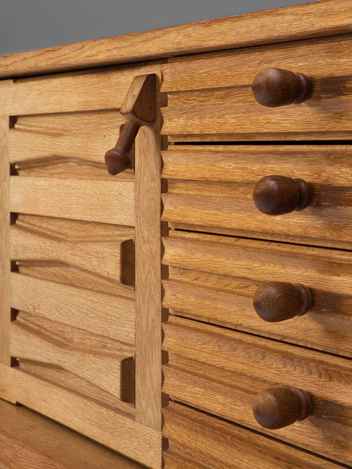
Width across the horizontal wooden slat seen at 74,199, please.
5.6 cm
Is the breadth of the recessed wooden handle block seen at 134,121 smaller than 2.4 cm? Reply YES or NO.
NO
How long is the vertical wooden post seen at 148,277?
44.1 cm
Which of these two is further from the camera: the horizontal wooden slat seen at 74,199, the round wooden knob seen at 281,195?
the horizontal wooden slat
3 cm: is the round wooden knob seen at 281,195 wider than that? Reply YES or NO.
YES
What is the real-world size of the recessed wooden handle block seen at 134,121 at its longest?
14.3 cm
